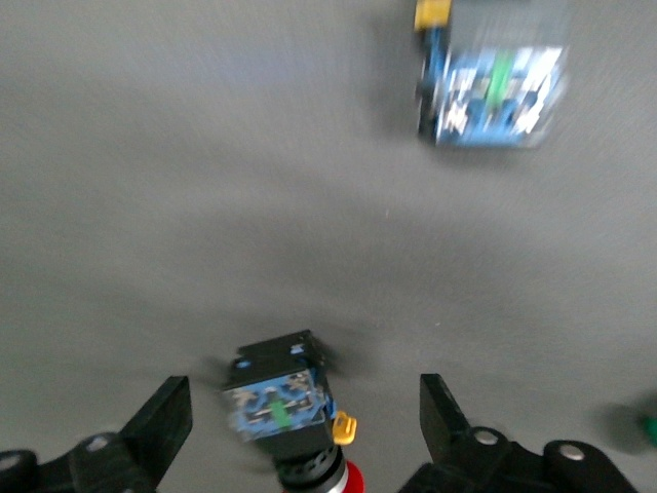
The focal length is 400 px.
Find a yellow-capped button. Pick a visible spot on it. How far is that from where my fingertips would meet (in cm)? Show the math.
Where the fingertips would meet: pixel (306, 401), depth ≈ 16.4 cm
Yellow-capped button: pixel (345, 425), depth ≈ 17.6 cm
Ahead = object depth − fingertip depth = 17.6 − 16.4 = 1.2 cm
Right of the fingertips ≈ 1.6 cm
Down from the fingertips ≈ 1.5 cm
Straight-line distance = √(ahead² + right² + down²) = √(1.2² + 1.6² + 1.5²) = 2.5 cm
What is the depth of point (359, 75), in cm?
13.7
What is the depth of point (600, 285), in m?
0.165
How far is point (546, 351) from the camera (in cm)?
17.5
